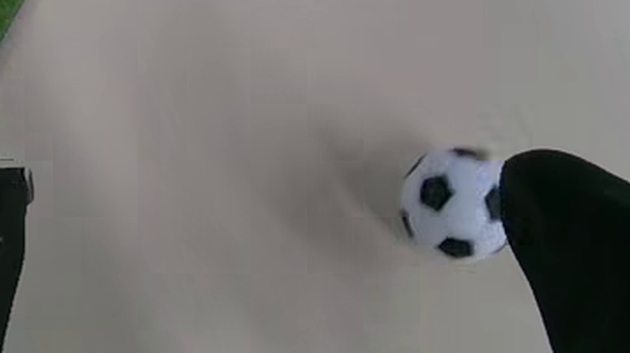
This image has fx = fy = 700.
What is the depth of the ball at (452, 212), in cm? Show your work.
Physical size ≈ 2.1 cm
Edge pixels: (450, 148), (455, 258)
Apparent size = sqrt((455 - 450)^2 + (258 - 148)^2) = 110 px
Distance from the camera = focal length * physical size / apparent size = 700 * 2.1 / 110 = 13.4 cm
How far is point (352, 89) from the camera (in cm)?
16.6
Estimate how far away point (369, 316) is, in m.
0.140
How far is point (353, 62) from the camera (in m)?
0.170
